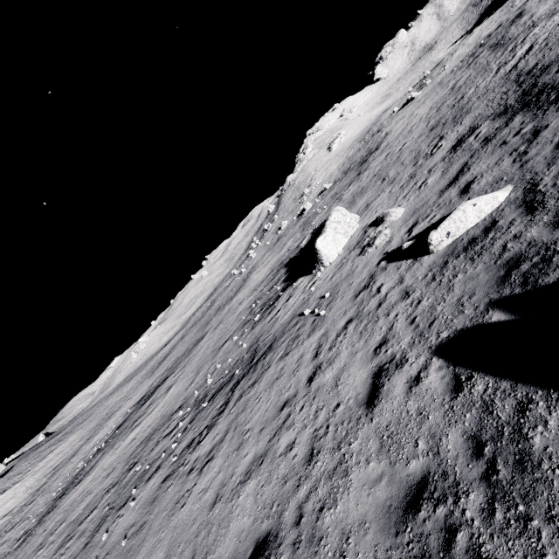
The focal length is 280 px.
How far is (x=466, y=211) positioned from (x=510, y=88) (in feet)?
50.4

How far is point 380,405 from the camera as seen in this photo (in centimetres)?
690

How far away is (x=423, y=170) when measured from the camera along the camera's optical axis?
19.2m

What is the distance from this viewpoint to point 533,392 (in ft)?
15.1

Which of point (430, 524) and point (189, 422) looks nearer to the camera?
point (430, 524)

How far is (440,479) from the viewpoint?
4.73 m

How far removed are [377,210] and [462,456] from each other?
1803 centimetres

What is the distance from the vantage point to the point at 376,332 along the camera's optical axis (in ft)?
30.5

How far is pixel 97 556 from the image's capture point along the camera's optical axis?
39.7 ft

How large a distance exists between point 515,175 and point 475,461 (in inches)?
391

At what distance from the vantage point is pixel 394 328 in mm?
8742

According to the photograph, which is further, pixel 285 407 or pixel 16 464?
pixel 16 464

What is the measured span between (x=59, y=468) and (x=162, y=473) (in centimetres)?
3904

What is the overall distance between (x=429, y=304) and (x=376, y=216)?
12.4m

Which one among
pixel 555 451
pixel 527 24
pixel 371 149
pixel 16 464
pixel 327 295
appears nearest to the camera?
pixel 555 451

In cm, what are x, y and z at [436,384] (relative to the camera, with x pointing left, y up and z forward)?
(-346, -232, 616)

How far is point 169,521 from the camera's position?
33.0 feet

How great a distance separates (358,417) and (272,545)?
3.36 m

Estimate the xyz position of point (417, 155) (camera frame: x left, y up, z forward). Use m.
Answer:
(-11.66, 10.47, 23.69)

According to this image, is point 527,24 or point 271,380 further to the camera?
point 527,24

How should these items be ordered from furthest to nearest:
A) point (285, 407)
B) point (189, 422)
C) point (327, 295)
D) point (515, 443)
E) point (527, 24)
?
point (527, 24), point (189, 422), point (327, 295), point (285, 407), point (515, 443)

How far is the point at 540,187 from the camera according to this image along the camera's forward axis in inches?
329

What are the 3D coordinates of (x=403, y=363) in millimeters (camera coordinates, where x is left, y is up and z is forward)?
(-3275, -2218, 7355)
